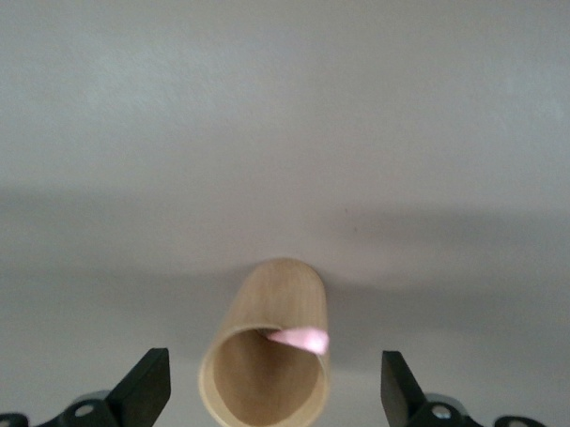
How far forward must the end effector still travel before its fingertips draw even with the brown cup at (x=268, y=376)? A rough figure will do. 107 mm.
Checking alignment with the brown cup at (x=268, y=376): does the arm go left or right? Left.
